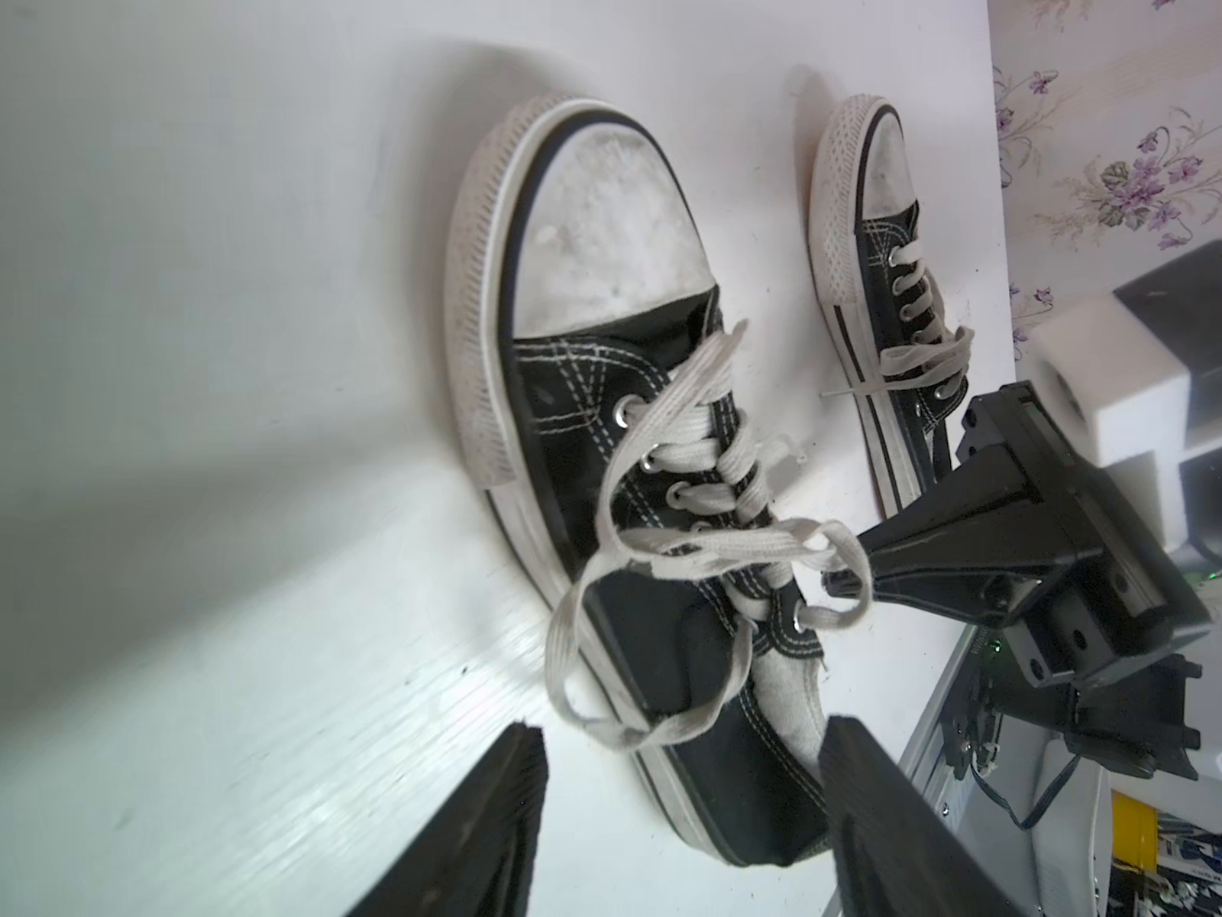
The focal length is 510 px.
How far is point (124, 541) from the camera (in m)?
0.099
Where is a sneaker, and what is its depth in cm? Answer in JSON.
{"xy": [618, 460], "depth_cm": 13.6}
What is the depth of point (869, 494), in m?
0.324
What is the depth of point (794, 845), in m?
0.194
